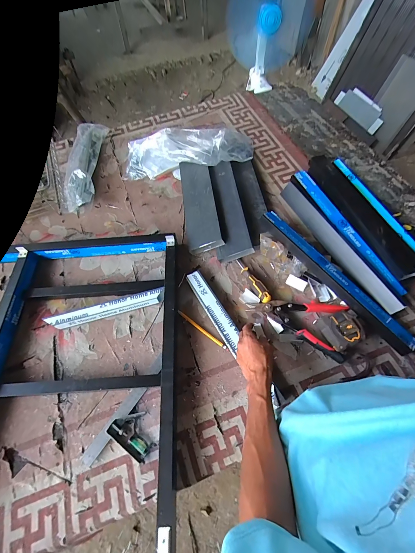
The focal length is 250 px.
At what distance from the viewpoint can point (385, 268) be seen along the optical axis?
2.054ft

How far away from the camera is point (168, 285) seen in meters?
0.608

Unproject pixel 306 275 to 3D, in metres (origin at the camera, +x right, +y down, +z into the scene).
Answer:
(0.255, -0.001, 0.639)

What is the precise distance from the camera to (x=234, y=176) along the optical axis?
0.780m

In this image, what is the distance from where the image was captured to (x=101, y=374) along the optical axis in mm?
568

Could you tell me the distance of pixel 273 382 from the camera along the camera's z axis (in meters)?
0.528

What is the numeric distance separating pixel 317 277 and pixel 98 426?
0.602 m

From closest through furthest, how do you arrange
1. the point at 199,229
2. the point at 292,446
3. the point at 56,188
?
the point at 292,446, the point at 199,229, the point at 56,188

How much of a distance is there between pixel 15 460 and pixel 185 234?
25.01 inches

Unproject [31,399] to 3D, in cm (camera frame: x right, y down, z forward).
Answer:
(-38.5, 26.9, 54.4)

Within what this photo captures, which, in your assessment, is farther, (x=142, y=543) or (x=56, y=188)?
(x=142, y=543)

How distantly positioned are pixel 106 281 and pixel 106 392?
278 millimetres

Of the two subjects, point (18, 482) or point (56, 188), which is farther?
point (56, 188)

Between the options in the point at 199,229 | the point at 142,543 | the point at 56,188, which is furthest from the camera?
the point at 142,543

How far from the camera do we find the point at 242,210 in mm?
717

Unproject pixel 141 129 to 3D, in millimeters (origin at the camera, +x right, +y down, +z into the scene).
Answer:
(-269, -600, 1015)

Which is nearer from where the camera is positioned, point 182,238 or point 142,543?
point 182,238

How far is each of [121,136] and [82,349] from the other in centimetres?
85.7

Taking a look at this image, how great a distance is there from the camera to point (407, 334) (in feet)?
1.790

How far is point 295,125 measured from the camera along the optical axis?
0.982m

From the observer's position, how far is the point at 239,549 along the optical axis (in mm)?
213

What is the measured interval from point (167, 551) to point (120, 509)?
0.116m

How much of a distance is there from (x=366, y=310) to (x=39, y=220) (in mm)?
966
